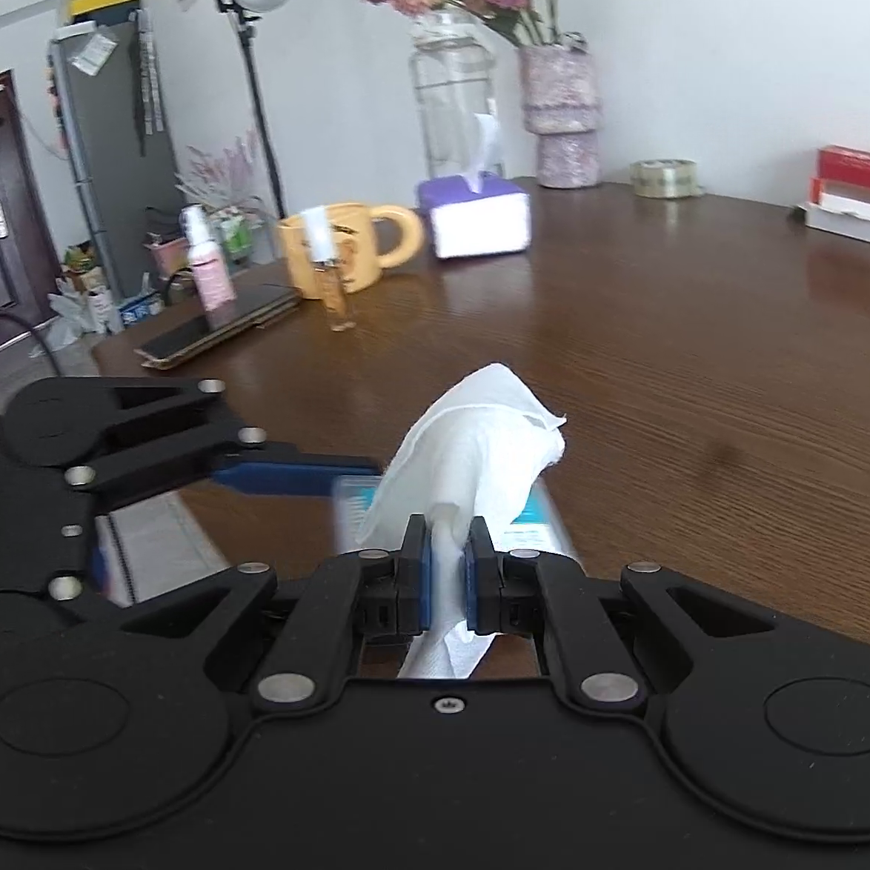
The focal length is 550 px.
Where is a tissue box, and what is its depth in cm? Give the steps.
Pixel: (489, 222)
Opposite edges: (427, 219), (529, 209)
Apparent size = √((529 - 427)² + (219 - 209)²) = 102 px
Physical size ≈ 10.2 cm
Depth = focal length · physical size / apparent size = 550 · 10.2 / 102 = 55.0 cm
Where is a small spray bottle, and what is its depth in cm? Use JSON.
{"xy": [320, 236], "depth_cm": 40.4}
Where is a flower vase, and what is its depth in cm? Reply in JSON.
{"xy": [563, 109], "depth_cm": 72.7}
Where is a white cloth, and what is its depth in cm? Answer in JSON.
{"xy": [481, 446], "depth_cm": 14.8}
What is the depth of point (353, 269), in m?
0.51
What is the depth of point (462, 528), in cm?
12.0
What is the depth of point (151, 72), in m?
2.07
